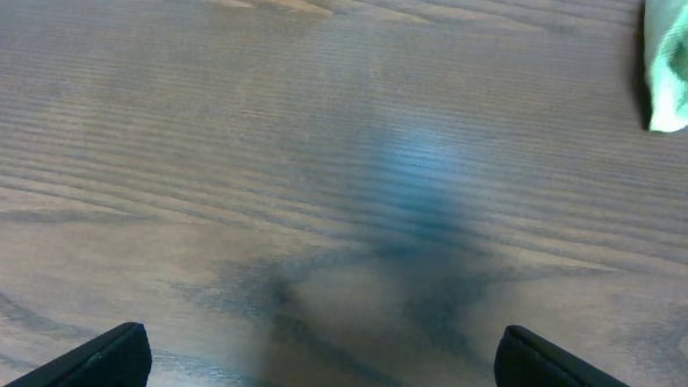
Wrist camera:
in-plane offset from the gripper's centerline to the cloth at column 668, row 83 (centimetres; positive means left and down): (-22.5, -3.9)
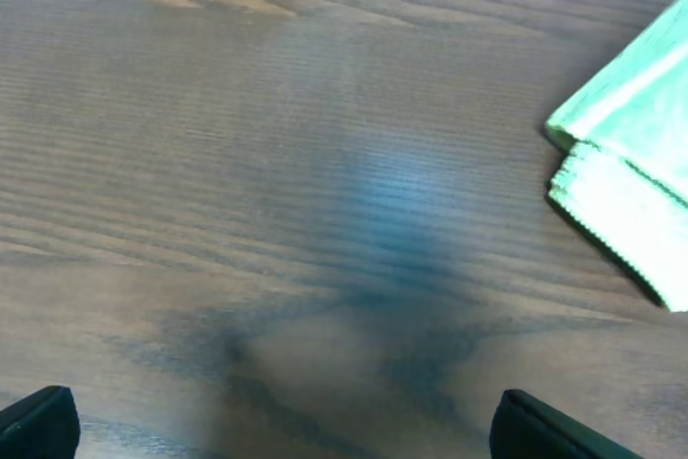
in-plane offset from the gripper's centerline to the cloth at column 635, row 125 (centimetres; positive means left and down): (-18.3, -2.9)
